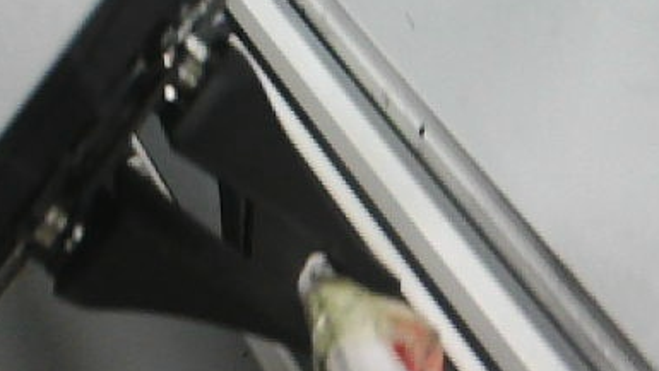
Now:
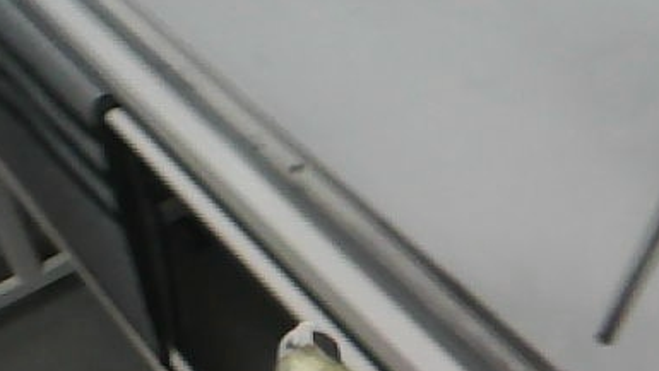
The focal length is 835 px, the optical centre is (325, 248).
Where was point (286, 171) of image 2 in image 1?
[411, 134]
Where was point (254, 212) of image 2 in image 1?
[367, 163]
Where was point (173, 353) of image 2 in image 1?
hidden
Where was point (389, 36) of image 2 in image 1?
[550, 33]
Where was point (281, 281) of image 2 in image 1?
[378, 229]
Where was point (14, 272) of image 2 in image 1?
hidden
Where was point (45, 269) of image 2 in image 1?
hidden
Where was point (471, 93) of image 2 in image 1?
[624, 101]
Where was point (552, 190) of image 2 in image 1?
out of view
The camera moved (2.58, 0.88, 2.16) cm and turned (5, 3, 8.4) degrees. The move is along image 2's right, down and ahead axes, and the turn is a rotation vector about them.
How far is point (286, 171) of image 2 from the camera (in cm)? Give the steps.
Match in image 1: (411, 134)
Lens distortion: small
Corrected for the turn = (411, 134) rotated by (-5, -3, -8.4) degrees = (355, 200)
Disparity in x = 355 - 286 = 69 px
Pixels from centre = 355 - 325 = 30 px
Depth = (focal length * move right - pixels from centre * move ahead) / disparity = (835 * 2.58 - 30 * 2.16) / 69 = (2154.3 - 64.8) / 69 = 2089.5 / 69 = 30.3 cm
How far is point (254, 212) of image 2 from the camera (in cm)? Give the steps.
Match in image 1: (367, 163)
Lens distortion: small
Corrected for the turn = (367, 163) rotated by (-5, -3, -8.4) degrees = (316, 234)
Disparity in x = 316 - 254 = 62 px
Pixels from centre = 316 - 325 = -9 px
Depth = (focal length * move right - pixels from centre * move ahead) / disparity = (835 * 2.58 - (-9) * 2.16) / 62 = (2154.3 - (-19.44)) / 62 = 2173.74 / 62 = 35.1 cm
